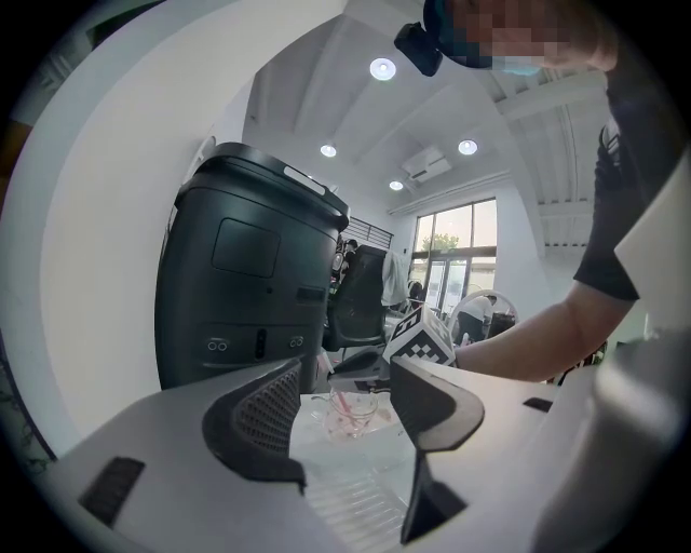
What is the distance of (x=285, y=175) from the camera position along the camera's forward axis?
0.345 meters

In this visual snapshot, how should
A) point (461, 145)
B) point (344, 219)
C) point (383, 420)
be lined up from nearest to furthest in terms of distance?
point (383, 420) < point (344, 219) < point (461, 145)

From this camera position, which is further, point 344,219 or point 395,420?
point 344,219

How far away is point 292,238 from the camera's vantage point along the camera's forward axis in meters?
0.445

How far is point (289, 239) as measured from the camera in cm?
43.9

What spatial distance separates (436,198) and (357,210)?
9.750 ft

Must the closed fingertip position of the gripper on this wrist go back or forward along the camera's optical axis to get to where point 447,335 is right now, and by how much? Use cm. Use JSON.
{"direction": "forward", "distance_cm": 7.6}

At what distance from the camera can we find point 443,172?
173.28 inches

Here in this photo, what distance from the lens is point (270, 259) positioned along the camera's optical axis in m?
0.406

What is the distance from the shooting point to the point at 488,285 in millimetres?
3726

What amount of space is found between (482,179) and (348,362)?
5862 millimetres

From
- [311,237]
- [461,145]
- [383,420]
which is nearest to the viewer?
[383,420]

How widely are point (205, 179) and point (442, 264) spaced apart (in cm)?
609.0

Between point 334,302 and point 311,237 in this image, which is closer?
point 311,237

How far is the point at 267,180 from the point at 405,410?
1.561ft

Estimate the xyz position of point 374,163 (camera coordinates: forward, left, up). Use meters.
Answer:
(5.075, -1.011, 4.073)

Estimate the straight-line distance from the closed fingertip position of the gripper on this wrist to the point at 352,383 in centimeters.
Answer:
14.2

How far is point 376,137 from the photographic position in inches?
159.01

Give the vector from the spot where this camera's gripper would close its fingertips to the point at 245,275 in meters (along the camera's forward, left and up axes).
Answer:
(0.255, 0.255, 0.057)

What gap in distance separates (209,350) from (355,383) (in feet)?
1.178

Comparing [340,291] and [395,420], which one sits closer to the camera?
[395,420]

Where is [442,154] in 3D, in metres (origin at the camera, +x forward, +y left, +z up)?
(3.744, -2.862, 3.650)

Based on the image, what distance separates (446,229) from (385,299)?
18.867 ft

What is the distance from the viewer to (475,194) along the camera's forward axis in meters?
4.054

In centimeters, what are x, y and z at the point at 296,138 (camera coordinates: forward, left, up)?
(451.7, 171.3, 482.9)

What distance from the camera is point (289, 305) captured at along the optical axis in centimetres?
46.2

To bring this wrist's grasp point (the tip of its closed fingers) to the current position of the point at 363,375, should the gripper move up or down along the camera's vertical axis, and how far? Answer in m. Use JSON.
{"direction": "down", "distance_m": 0.086}
